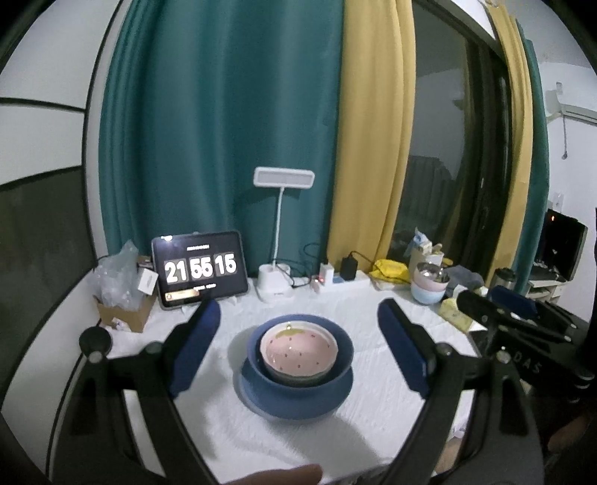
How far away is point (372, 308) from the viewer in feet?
2.021

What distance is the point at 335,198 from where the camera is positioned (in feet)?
2.162

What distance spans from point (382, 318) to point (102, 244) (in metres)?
0.648

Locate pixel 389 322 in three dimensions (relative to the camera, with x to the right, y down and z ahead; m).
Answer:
(0.044, 0.039, 0.099)

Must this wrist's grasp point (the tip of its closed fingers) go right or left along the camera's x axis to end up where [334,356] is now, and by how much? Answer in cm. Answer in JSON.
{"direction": "right", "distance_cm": 5.8}

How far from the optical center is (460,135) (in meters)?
1.089

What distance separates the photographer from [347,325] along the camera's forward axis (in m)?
0.546

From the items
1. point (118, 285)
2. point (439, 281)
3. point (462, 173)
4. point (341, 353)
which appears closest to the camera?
point (341, 353)

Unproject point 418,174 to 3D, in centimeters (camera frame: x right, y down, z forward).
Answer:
(67.5, -37.4, 111.6)

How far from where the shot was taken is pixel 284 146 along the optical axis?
22.46 inches

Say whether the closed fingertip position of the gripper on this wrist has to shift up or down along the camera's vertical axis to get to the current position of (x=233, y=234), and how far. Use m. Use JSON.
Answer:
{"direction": "up", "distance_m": 0.053}

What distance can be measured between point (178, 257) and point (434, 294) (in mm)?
718

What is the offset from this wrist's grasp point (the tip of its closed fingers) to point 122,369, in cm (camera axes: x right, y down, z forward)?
(-6.4, 1.2, -7.5)

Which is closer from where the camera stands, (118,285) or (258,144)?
(118,285)

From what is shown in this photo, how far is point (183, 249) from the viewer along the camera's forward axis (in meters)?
0.538

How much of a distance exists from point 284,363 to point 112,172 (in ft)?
1.929

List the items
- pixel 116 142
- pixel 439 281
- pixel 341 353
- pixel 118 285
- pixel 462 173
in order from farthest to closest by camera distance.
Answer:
pixel 462 173 > pixel 439 281 > pixel 116 142 > pixel 118 285 > pixel 341 353

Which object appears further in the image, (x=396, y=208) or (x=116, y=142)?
(x=396, y=208)

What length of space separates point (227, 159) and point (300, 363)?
1.715ft

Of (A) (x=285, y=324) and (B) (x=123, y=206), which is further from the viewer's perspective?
(B) (x=123, y=206)

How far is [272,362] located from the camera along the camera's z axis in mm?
328

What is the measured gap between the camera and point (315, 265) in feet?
2.474

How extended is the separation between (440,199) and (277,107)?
3.964ft

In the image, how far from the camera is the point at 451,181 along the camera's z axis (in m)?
1.212

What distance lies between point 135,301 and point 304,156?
0.563 m

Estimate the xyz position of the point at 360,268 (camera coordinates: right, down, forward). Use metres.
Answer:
(0.223, 0.096, 0.783)

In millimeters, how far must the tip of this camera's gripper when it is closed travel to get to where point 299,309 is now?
489
